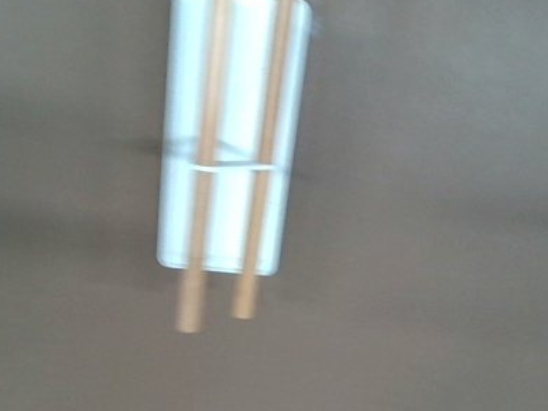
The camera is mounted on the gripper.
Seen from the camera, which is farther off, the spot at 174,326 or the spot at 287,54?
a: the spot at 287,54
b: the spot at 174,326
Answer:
b
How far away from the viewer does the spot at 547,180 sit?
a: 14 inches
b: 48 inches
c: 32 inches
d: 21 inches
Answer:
d
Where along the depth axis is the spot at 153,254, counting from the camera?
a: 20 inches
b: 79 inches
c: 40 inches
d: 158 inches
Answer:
a
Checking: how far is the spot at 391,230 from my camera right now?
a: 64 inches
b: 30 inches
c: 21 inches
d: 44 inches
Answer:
c
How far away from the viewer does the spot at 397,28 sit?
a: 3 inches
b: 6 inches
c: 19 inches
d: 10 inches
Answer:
c
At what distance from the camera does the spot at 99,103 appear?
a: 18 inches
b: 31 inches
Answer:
a
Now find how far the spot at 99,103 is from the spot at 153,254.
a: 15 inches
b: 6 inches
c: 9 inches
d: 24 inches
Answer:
b
